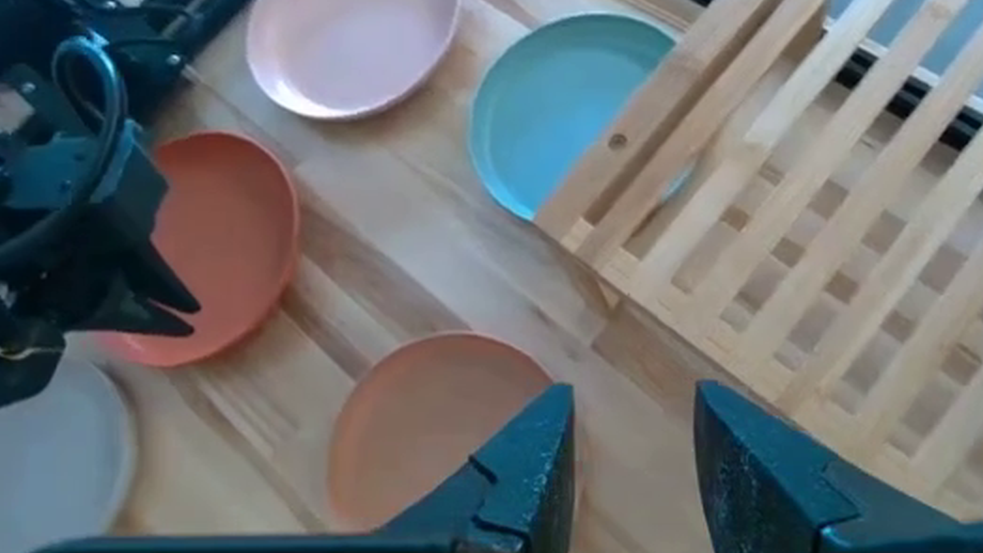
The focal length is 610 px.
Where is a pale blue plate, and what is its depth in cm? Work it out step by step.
Location: (564, 78)
Opposite edges: (481, 178), (617, 15)
Size in the image = sqrt((617 - 481)^2 + (178 - 15)^2) = 212 px
True size ≈ 17.3 cm
Distance = focal length * true size / size in the image = 610 * 17.3 / 212 = 49.8 cm
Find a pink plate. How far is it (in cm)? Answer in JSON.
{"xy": [352, 21], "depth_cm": 55.5}
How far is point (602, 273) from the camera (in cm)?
27.7
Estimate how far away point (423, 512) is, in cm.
6.2
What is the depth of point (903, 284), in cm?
25.5
